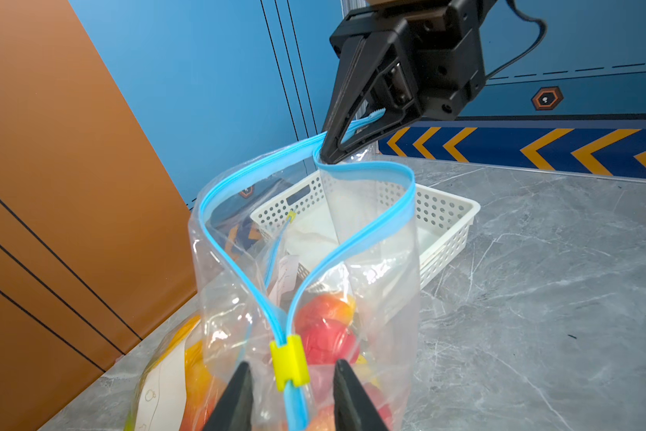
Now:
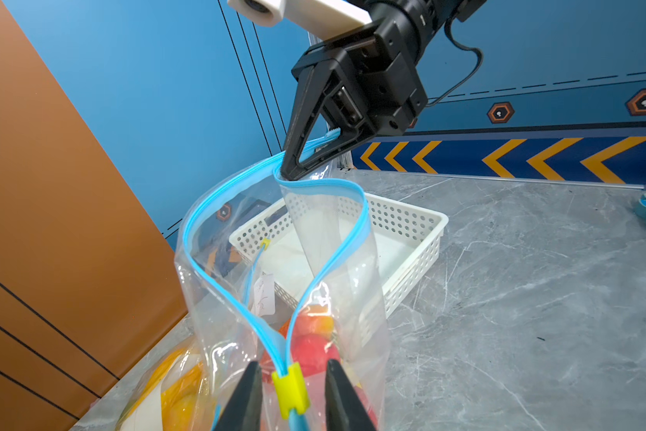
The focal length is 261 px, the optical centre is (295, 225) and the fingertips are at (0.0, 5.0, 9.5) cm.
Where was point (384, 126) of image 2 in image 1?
[433, 109]
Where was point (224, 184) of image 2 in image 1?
[252, 163]
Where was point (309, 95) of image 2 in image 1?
[358, 71]
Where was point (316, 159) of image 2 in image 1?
[357, 141]
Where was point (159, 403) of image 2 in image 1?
[182, 360]
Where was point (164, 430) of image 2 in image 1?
[186, 384]
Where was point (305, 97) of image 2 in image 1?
[353, 73]
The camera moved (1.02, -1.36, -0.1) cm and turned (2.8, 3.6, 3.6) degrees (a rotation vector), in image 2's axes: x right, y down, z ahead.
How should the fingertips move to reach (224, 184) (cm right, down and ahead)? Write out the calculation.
Same point in image 1: (252, 163)
Lens distortion: small, but non-square pixels can throw off triangulation
Depth ≈ 18.8 cm
Right of the camera ≈ -5.1 cm
Down from the camera ≈ -2.8 cm
From the fingertips = (right, down, depth) − fingertips = (-5.1, -2.8, 18.8) − (0.0, 5.0, 9.5) = (-5.1, -7.8, 9.3) cm
Between the fingers? no
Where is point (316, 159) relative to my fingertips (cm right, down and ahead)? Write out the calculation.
Same point in image 1: (357, 141)
Lens distortion: small, but non-square pixels can throw off triangulation
Depth ≈ 21.2 cm
Right of the camera ≈ 1.7 cm
Down from the camera ≈ -5.1 cm
From the fingertips = (right, down, depth) − fingertips = (1.7, -5.1, 21.2) − (0.0, 5.0, 9.5) = (1.7, -10.1, 11.7) cm
Between the fingers? no
